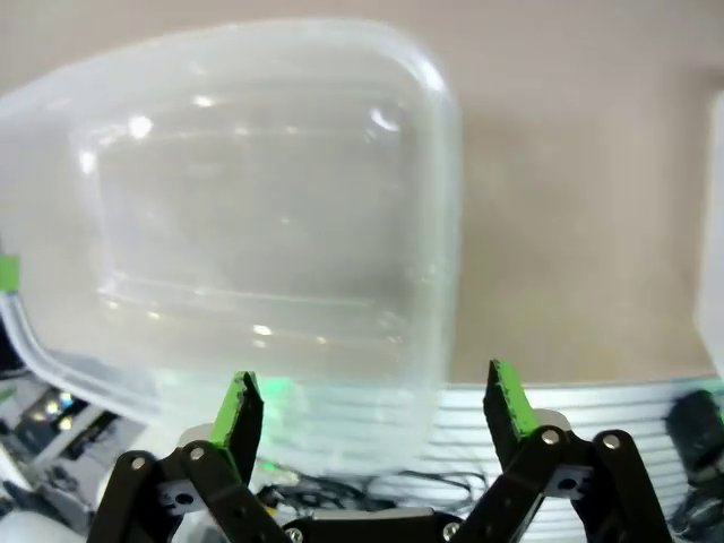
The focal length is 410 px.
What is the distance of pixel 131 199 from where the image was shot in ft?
0.925

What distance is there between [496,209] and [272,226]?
142 millimetres

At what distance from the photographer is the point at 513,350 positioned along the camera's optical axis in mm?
262

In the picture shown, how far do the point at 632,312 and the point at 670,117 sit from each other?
12.9 cm

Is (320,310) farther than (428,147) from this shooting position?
Yes

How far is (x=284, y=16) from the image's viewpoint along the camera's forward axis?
0.686 ft

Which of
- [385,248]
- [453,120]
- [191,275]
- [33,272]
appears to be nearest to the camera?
[453,120]

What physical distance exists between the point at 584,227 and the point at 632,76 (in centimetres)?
9.8

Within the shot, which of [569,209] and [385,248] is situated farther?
[385,248]

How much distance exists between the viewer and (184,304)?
12.13 inches

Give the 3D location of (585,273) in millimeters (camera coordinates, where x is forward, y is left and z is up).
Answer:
(231, -139, 4)

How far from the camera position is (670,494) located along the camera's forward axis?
1.466 feet

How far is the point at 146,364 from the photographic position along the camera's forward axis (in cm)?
35.0

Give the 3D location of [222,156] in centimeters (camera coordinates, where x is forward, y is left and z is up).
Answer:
(25.3, 9.3, 8.1)

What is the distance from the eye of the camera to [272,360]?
0.309 meters

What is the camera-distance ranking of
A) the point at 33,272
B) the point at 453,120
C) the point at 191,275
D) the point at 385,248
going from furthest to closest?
the point at 33,272
the point at 191,275
the point at 385,248
the point at 453,120

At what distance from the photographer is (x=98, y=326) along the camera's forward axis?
0.348 metres

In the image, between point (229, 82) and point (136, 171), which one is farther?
point (136, 171)

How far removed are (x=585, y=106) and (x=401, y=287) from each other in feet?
0.523

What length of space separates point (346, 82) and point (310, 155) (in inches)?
1.96

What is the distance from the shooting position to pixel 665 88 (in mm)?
176

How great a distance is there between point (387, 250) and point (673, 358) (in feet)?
0.741

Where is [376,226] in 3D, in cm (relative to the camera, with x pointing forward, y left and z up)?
(25.0, -0.8, 3.2)
